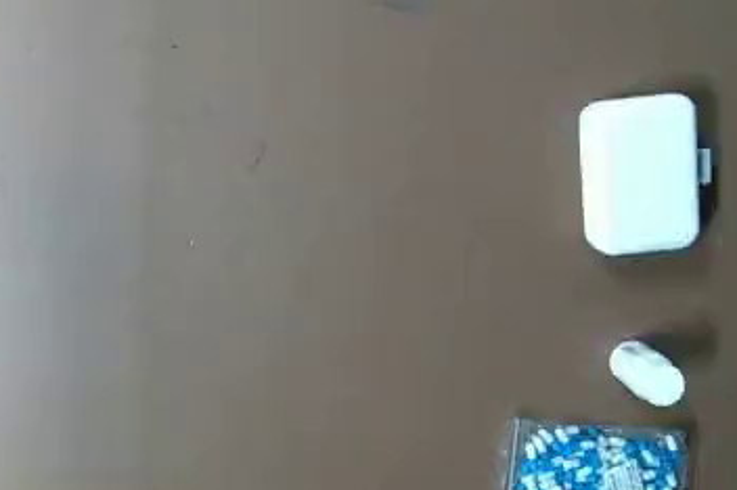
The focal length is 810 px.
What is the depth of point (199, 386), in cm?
61.0
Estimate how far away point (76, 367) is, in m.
0.608
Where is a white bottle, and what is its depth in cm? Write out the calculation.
Location: (637, 367)
Opposite edges: (615, 347), (678, 398)
Size in the image = √((678 − 615)² + (398 − 347)²) = 81 px
Physical size ≈ 5.9 cm
Distance = focal length × physical size / size in the image = 810 × 5.9 / 81 = 59.0 cm
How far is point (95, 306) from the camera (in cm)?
60.1
